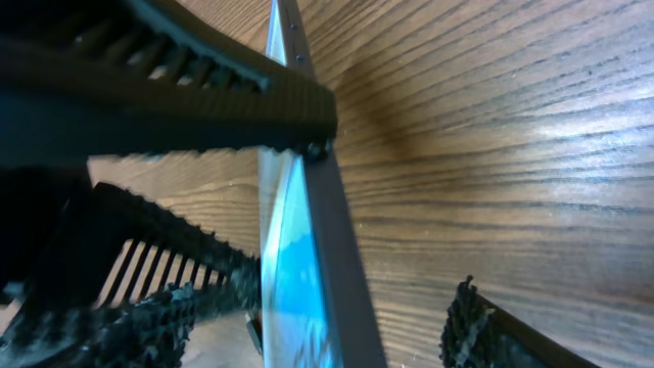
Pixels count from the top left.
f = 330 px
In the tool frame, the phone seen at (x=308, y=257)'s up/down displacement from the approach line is 1.0 in up.
